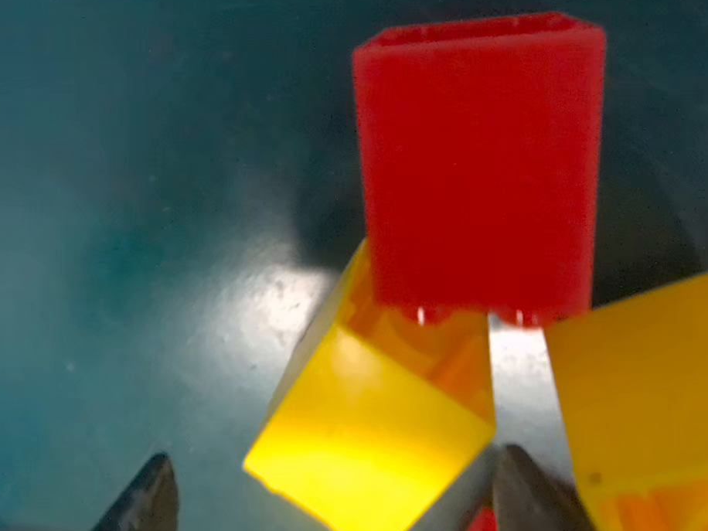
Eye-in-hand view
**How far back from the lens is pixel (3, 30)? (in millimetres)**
Depth: 108 millimetres.

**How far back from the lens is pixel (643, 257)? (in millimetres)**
Depth: 105 millimetres.

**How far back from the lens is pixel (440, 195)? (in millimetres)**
Depth: 75 millimetres.

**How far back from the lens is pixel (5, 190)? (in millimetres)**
Depth: 127 millimetres.

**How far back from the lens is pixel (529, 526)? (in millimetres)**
Depth: 84 millimetres.

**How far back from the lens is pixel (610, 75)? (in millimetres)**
Depth: 92 millimetres.

